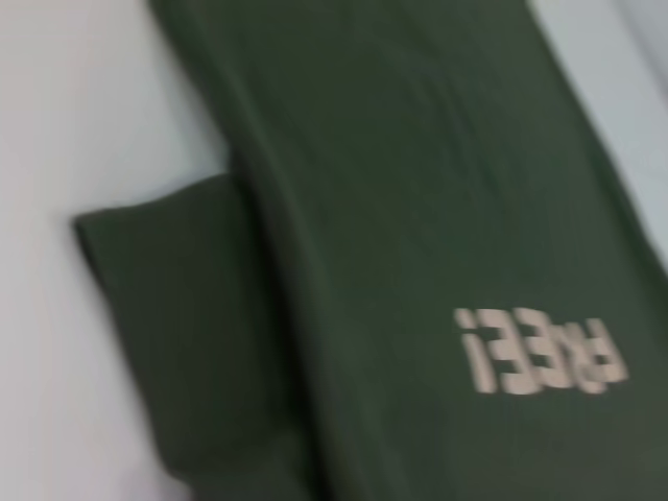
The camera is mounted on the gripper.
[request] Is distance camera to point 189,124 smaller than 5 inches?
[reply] No.
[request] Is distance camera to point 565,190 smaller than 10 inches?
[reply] No.
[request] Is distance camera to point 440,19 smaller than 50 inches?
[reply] Yes.
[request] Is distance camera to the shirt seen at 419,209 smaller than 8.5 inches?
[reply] No.
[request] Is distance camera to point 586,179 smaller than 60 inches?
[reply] Yes.
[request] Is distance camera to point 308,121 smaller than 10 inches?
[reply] No.
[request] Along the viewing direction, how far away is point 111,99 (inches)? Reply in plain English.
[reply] In camera coordinates, point 111,99 has a depth of 11.1 inches.
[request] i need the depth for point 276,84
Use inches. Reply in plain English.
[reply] The distance between the lens and point 276,84 is 14.3 inches.
